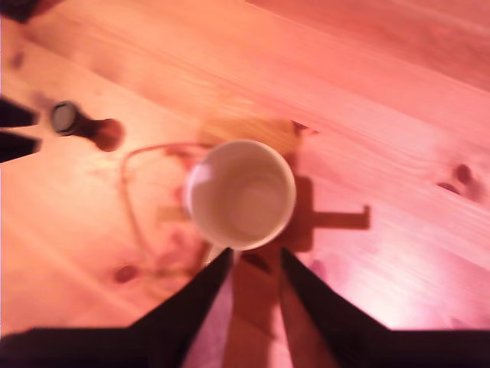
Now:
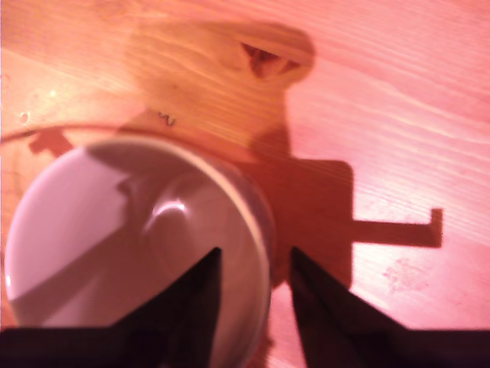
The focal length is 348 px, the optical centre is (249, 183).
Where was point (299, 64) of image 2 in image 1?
[319, 132]
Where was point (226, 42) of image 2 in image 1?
[282, 117]
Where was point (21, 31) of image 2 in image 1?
[174, 101]
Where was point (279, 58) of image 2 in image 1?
[309, 128]
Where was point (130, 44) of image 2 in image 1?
[232, 114]
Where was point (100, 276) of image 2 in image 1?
[212, 218]
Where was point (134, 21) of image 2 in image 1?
[236, 102]
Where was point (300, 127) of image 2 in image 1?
[316, 163]
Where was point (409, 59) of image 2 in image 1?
[375, 135]
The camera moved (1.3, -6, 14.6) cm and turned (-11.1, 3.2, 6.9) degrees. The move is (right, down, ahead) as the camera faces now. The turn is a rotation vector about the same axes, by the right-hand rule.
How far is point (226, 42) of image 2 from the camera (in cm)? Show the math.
Match in image 1: (282, 117)
Lens distortion: small
With the camera's turn undone = (282, 117) rotated by (11.1, -3.2, -6.9) degrees = (251, 41)
Disparity in x = 251 - 226 = 25 px
Pixels from centre = 251 - 249 = 2 px
Depth = (focal length * move right - pixels from centre * move ahead) / disparity = (348 * 1.3 - 2 * 14.6) / 25 = (452.4 - 29.2) / 25 = 423.2 / 25 = 16.9 cm
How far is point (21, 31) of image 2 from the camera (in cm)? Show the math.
Match in image 1: (174, 101)
Lens distortion: small
With the camera's turn undone = (174, 101) rotated by (11.1, -3.2, -6.9) degrees = (133, 36)
Disparity in x = 133 - 21 = 112 px
Pixels from centre = 133 - 249 = -116 px
Depth = (focal length * move right - pixels from centre * move ahead) / disparity = (348 * 1.3 - (-116) * 14.6) / 112 = (452.4 - (-1693.6)) / 112 = 2146 / 112 = 19.2 cm
